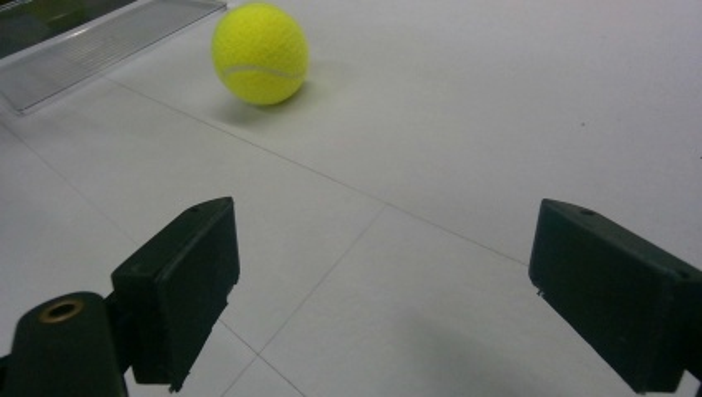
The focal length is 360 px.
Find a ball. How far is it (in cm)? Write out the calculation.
Location: (259, 53)
Edges: (212, 53), (308, 53)
Apparent span = 308 - 212 = 96 px
Actual span ≈ 6.4 cm
Distance from the camera = focal length × actual span / apparent span = 360 × 6.4 / 96 = 24.0 cm
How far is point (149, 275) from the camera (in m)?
0.061
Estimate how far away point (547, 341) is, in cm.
13.0
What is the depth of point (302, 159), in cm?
22.3
